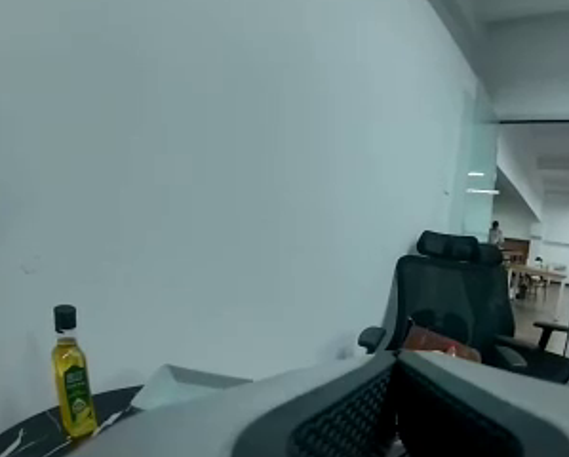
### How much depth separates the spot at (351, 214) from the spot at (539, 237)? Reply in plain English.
My estimate is 1482 millimetres.

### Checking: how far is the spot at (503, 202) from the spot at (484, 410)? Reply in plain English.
Best guess: 4281 millimetres.

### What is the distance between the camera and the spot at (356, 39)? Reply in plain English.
The camera is 1052 millimetres from the spot at (356, 39).

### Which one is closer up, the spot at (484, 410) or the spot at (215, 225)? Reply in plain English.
The spot at (484, 410) is the nearer one.

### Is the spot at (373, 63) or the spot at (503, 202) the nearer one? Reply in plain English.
The spot at (373, 63) is in front.

